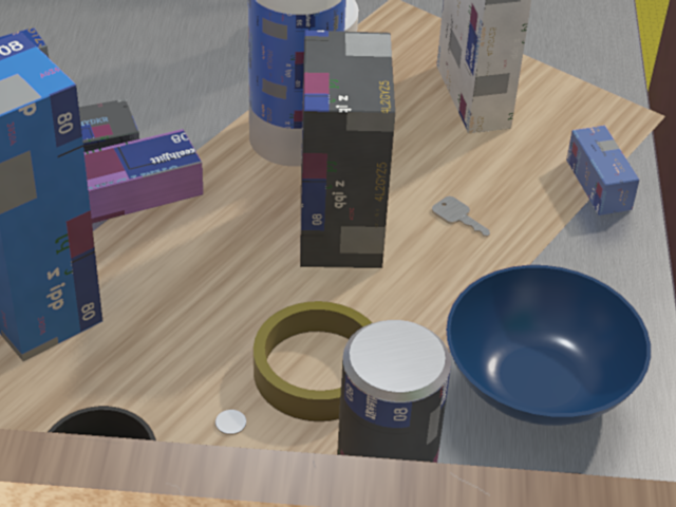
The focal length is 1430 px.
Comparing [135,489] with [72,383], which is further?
[72,383]

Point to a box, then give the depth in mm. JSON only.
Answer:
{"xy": [602, 170], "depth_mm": 1134}

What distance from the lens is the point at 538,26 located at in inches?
52.41

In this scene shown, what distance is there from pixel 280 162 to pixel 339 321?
0.195m

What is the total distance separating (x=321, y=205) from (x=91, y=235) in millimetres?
171

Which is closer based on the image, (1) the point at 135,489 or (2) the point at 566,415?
(1) the point at 135,489

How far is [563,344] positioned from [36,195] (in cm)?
38.9

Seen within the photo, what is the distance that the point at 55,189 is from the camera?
0.934 meters

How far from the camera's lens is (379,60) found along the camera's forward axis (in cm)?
102.8

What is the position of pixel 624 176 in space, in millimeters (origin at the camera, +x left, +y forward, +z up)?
(-227, 1130, 61)

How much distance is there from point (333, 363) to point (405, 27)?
420 millimetres

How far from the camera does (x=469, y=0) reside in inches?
45.63

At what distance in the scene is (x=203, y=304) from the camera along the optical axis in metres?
1.059

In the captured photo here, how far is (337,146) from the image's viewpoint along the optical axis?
1.007m

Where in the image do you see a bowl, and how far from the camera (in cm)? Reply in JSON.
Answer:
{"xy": [547, 343], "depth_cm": 103.8}

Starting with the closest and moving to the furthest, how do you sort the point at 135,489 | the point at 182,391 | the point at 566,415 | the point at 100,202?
the point at 135,489
the point at 566,415
the point at 182,391
the point at 100,202

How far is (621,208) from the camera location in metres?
1.147

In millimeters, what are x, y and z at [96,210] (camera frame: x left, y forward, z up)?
(187, 1109, 33)

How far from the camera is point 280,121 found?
3.754 feet
